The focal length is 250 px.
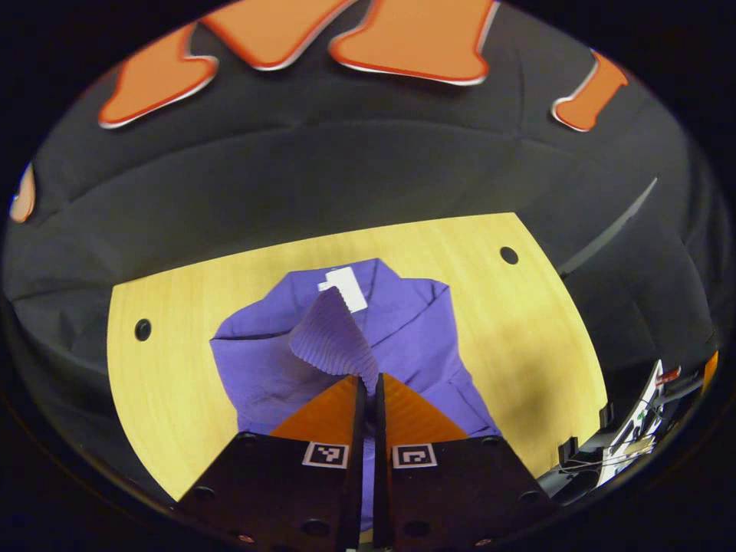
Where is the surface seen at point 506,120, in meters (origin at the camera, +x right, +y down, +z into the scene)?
(0.191, -0.246, 0.233)

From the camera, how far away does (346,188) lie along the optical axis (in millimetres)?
353

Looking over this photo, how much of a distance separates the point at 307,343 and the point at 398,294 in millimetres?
334

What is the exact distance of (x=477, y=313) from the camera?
46.9 centimetres

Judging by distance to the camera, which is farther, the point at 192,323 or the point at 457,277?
the point at 457,277

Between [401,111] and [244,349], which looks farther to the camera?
[244,349]

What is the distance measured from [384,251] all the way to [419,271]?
9.0 cm

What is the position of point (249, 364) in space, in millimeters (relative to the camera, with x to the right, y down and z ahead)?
(-207, 175, 367)

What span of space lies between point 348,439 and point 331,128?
29.6 cm

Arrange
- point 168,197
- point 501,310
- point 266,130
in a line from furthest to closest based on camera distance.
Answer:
point 501,310, point 168,197, point 266,130

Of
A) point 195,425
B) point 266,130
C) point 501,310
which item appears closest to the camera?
point 266,130

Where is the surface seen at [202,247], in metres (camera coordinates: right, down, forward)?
(-0.322, -0.064, 0.395)

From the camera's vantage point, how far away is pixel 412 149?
0.943 feet

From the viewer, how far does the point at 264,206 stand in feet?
1.111

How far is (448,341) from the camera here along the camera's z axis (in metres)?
0.416

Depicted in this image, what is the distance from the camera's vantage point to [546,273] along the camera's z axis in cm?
55.0

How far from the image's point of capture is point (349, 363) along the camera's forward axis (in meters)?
0.149

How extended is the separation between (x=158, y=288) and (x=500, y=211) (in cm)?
92.0

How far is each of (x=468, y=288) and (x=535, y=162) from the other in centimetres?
33.9

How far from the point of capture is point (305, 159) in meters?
0.264

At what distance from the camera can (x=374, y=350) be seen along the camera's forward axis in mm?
406

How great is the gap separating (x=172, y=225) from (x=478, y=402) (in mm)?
623

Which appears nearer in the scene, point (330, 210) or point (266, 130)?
point (266, 130)
